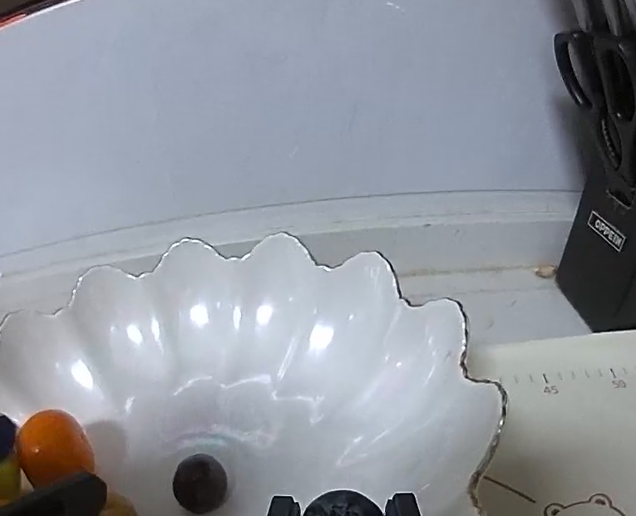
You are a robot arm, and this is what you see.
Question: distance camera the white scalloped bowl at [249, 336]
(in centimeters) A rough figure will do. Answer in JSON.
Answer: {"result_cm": 30}

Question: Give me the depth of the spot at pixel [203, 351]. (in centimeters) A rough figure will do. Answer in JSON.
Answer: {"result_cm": 30}

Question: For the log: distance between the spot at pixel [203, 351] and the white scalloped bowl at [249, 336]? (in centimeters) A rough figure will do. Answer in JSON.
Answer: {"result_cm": 3}

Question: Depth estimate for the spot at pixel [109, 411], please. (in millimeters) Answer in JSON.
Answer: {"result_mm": 282}

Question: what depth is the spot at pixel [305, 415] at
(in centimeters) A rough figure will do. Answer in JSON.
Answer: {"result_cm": 26}

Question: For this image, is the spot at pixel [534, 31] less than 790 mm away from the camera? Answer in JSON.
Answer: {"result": true}

